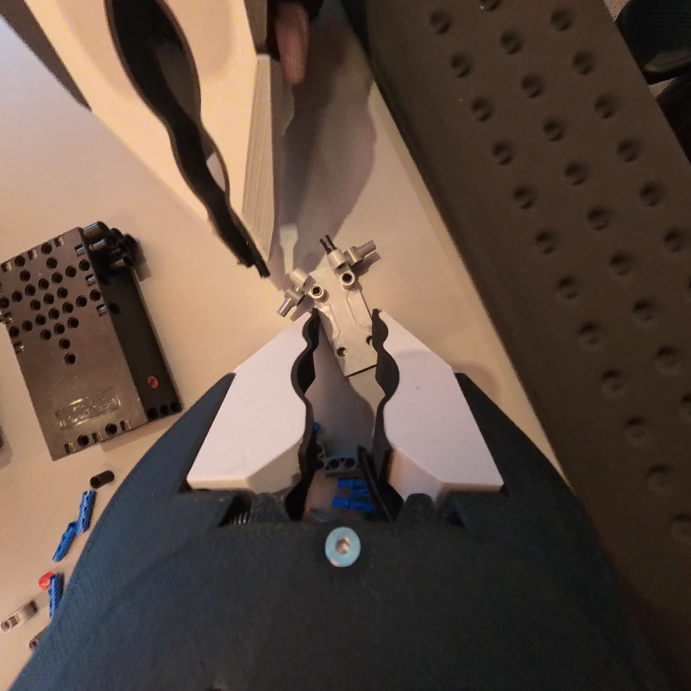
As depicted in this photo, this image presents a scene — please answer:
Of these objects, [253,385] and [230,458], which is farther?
[253,385]

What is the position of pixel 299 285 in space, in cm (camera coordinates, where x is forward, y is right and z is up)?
(14.1, -2.3, 2.9)

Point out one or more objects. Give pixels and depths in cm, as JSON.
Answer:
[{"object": "desk", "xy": [123, 187], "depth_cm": 16.8}, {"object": "light grey block", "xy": [349, 329], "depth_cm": 15.0}, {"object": "thin black pin", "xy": [327, 241], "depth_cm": 14.9}, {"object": "dark dimpled panel", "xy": [560, 224], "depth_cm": 12.6}, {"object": "black perforated box", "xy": [80, 336], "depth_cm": 14.4}]

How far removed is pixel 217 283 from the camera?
162 millimetres

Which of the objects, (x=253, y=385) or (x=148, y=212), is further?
(x=148, y=212)

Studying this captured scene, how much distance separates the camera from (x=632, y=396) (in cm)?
12.3

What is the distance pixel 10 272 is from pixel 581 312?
274 millimetres

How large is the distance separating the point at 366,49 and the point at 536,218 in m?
0.121

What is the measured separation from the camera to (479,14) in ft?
0.424

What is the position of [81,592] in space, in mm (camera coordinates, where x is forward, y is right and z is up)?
(47, -43, -40)

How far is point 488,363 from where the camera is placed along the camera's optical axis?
0.148m

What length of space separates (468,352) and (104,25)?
17.3cm

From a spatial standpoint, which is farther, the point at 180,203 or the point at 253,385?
the point at 180,203

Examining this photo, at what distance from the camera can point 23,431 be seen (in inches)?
6.85

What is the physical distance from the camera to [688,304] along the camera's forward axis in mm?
121

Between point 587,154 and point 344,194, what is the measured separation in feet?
0.359

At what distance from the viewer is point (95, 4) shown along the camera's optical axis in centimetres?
7.7

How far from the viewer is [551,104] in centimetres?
12.6
